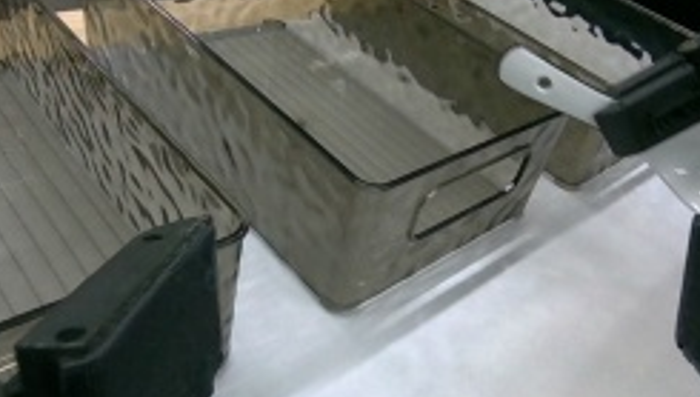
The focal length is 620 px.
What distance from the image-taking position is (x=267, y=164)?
0.916ft

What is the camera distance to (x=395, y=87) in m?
0.419

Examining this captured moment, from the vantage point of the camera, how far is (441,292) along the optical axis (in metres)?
0.303

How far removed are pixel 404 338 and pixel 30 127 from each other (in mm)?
227

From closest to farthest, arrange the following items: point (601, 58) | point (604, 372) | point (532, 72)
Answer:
1. point (532, 72)
2. point (604, 372)
3. point (601, 58)

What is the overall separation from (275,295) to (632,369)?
17.3cm

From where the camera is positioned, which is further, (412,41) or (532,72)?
(412,41)

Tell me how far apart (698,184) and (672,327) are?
3.92 inches

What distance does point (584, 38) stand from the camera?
19.86 inches

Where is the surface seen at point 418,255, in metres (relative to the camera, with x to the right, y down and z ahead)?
(0.034, 0.027, 0.297)

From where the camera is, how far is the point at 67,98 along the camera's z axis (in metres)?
0.312

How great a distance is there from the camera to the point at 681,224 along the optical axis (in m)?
0.384

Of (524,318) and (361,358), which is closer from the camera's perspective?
(361,358)

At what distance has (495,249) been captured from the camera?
334mm

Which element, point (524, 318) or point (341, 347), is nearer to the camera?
point (341, 347)

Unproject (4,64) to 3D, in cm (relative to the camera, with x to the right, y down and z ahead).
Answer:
(-20.1, -7.9, 38.0)

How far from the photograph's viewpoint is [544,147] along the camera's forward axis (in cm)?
31.7

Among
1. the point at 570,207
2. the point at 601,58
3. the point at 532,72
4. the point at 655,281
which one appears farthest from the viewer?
the point at 601,58

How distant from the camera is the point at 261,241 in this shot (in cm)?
30.8

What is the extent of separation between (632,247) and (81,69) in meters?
0.308

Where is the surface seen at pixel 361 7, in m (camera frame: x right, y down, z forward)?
(0.009, -0.129, 0.421)

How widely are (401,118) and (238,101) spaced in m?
0.161

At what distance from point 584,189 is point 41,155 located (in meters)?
0.317
